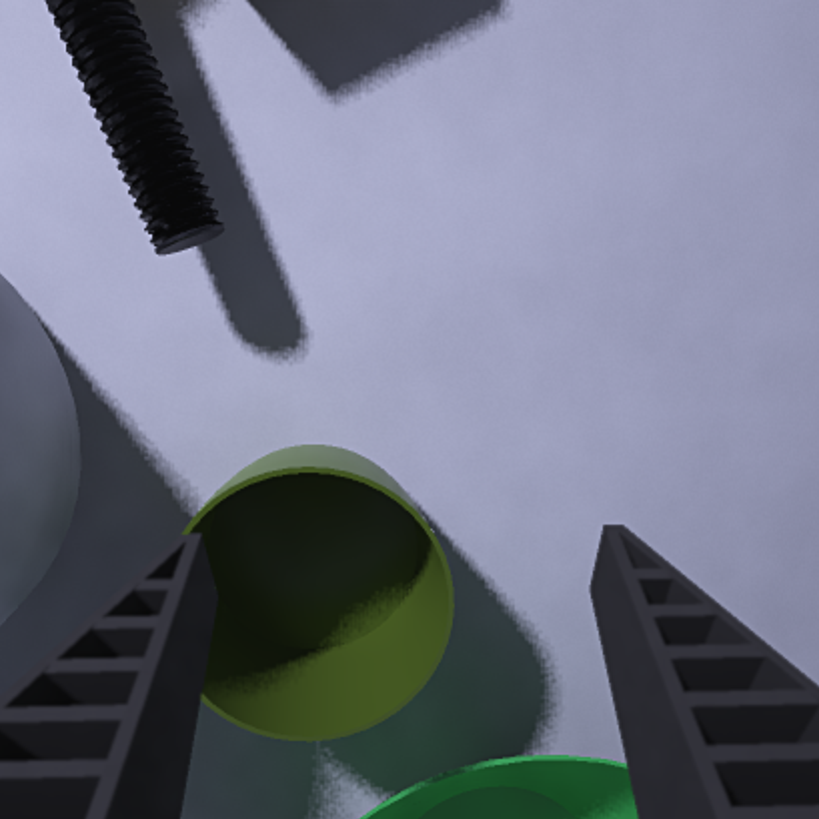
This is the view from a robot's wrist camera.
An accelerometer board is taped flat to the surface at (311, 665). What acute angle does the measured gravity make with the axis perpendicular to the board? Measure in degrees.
85
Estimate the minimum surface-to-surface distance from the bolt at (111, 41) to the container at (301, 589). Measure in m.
0.06
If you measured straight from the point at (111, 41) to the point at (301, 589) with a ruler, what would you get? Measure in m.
0.16
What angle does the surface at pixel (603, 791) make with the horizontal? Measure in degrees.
48
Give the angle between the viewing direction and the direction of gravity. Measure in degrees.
9
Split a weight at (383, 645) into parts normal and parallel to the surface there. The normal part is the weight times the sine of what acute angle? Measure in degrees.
5
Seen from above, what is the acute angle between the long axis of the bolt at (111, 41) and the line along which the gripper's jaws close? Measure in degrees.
71
